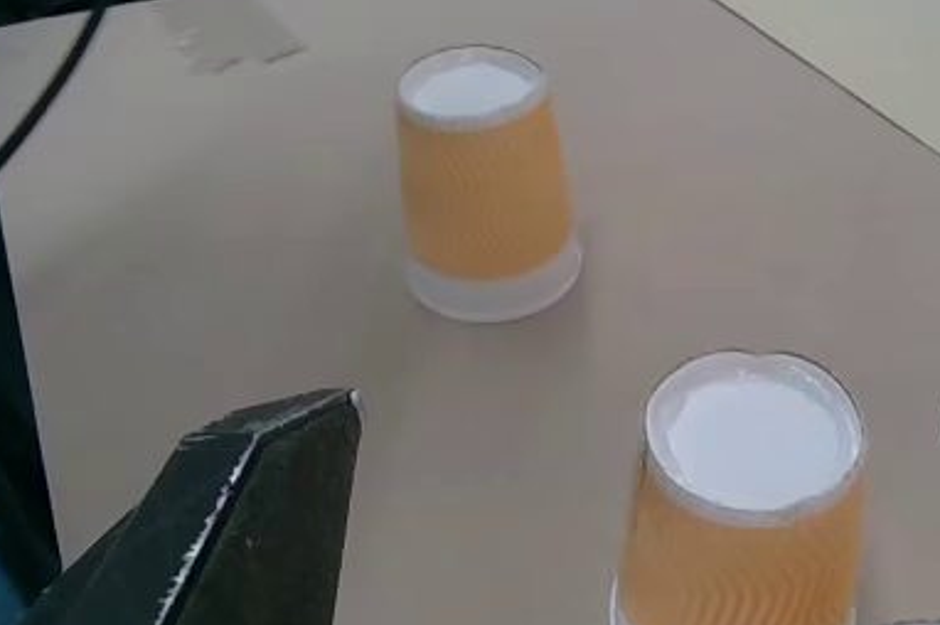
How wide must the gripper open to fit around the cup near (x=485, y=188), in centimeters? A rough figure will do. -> about 6 cm
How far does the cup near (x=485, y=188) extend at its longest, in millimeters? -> about 103 mm
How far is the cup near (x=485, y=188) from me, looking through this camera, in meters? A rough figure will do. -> about 0.35 m
